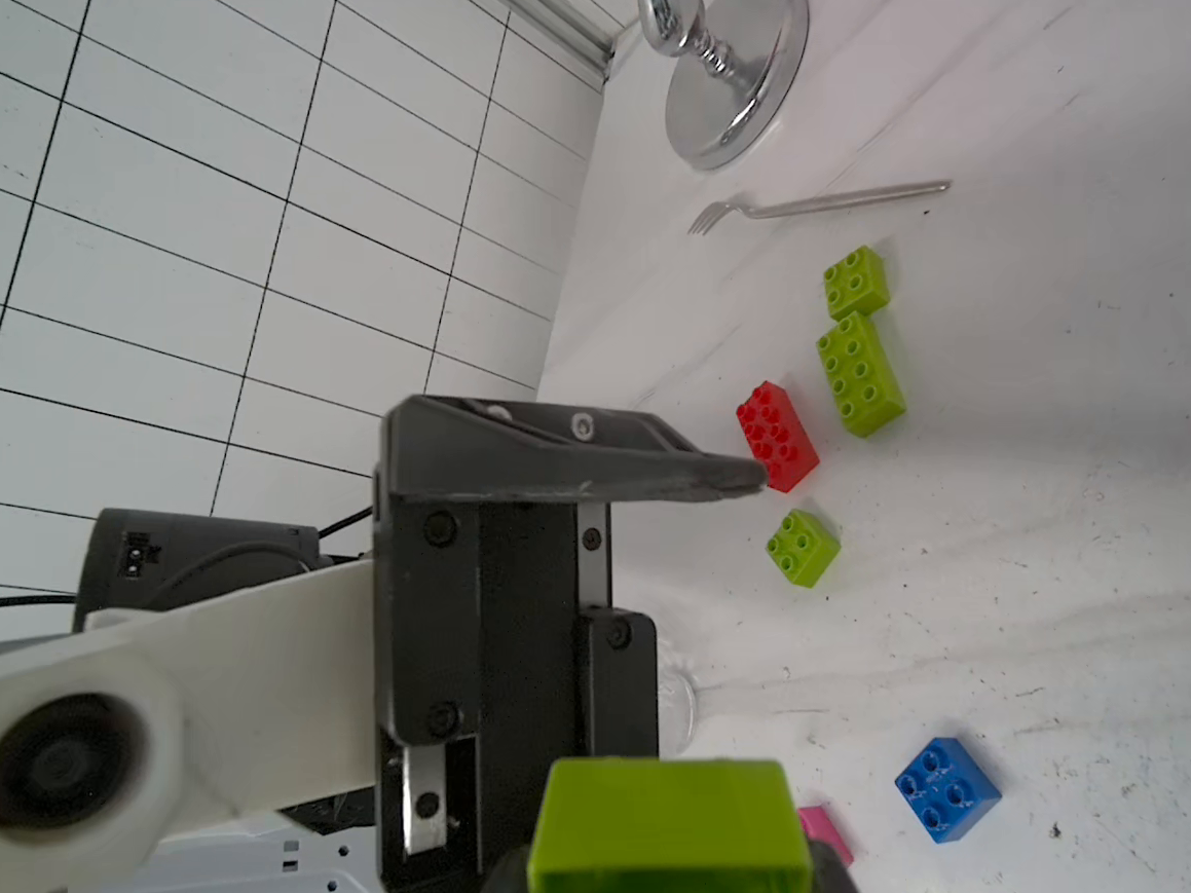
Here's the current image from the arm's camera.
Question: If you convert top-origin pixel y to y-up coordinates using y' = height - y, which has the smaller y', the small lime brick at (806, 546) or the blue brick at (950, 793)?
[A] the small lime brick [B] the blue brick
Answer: [B] the blue brick

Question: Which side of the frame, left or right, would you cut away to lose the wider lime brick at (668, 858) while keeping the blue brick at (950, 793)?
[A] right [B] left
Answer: [B] left

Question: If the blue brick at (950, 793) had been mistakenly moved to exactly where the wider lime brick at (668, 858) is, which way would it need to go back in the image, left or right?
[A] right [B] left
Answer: [A] right

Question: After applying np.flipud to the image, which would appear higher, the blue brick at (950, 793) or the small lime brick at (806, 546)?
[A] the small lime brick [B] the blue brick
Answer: [B] the blue brick

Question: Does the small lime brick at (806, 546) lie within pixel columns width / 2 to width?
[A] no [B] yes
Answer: [B] yes

